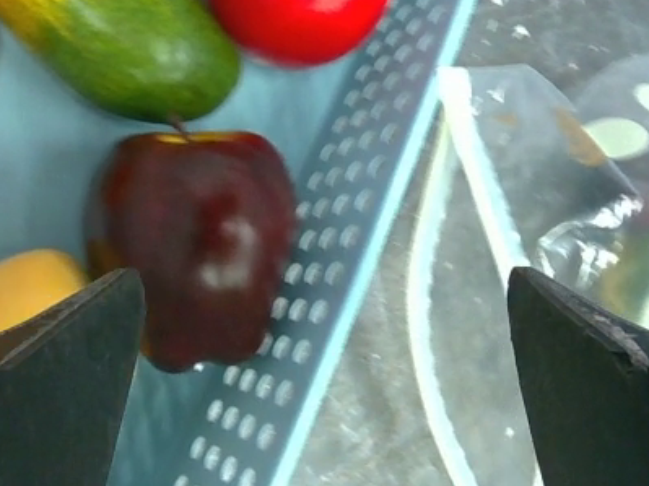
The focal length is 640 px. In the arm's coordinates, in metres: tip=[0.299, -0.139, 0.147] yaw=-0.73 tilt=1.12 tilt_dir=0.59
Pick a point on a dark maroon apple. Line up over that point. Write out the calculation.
Dark maroon apple: at (194, 208)
Going straight down, the gripper lands at: (241, 290)
Error right in the picture ≈ -0.016 m
Error up in the picture ≈ 0.024 m
Picture right, in the arm's axes = (cos(yaw), sin(yaw)) = (cos(-0.73), sin(-0.73)) = (0.745, -0.667)
Picture up, in the arm's axes = (-sin(yaw), cos(yaw)) = (0.667, 0.745)
Move = error right * picture right + error up * picture up = -0.016 * (0.745, -0.667) + 0.024 * (0.667, 0.745) = (0.004, 0.029) m
Target = tip + move = (0.299, -0.139) + (0.004, 0.029) = (0.303, -0.110) m
Length of the move = sqrt(0.004^2 + 0.029^2) = 0.029 m
Lined up before the move (within 0.02 m)? 0.029 >= 0.02, so no
